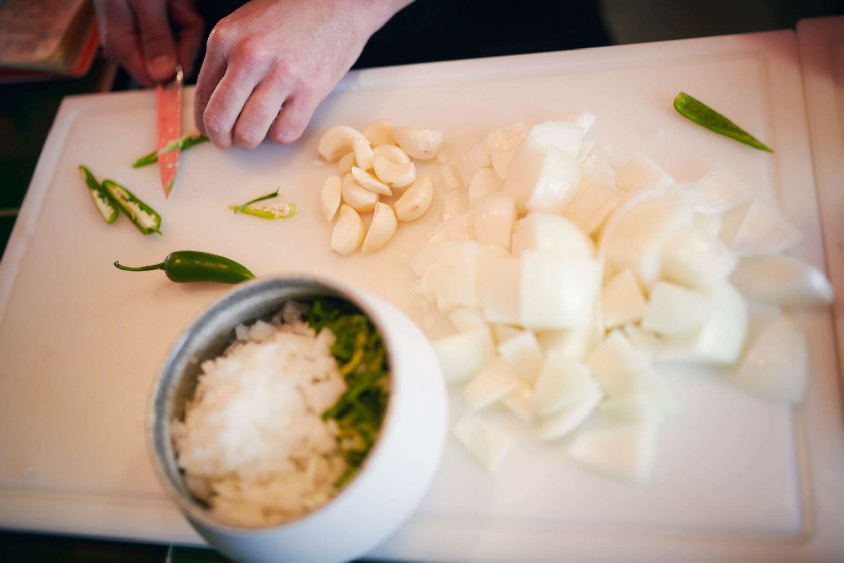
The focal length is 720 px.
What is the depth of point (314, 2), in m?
0.447
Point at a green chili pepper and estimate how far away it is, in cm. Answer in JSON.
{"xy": [198, 268], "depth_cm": 42.2}
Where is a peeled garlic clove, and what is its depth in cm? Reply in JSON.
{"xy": [419, 142], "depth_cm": 42.7}
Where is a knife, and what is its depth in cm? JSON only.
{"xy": [169, 127], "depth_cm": 49.8}
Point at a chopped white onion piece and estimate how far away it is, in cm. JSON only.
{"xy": [783, 282], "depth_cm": 34.3}
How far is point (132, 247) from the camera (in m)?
0.463
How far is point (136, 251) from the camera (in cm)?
46.0
